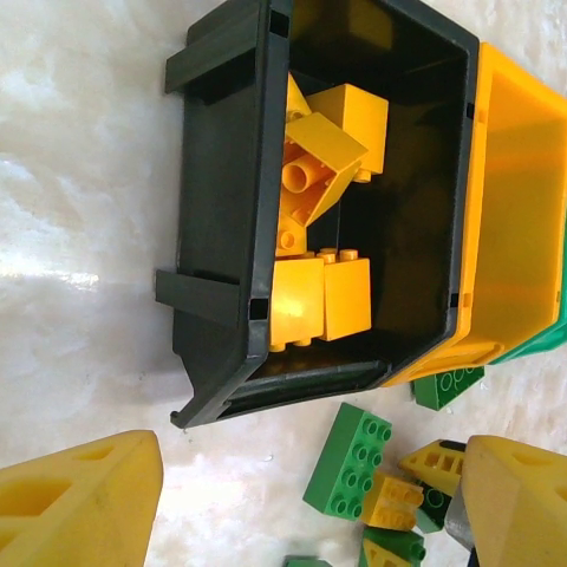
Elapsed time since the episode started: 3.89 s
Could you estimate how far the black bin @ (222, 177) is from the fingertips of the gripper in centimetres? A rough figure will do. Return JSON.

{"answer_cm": 12}

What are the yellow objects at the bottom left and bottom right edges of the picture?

They are the fingers of the gripper.

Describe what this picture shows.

A gripper with yellow fingers is above a pale marbled surface with a row of black, yellow and green bins, yellow toy bricks inside the black bin, and green and yellow bricks scattered nearby.

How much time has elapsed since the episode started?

3.89 seconds

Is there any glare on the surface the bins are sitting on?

Yes, bright light reflects off the shiny surface, most noticeably on the left side.

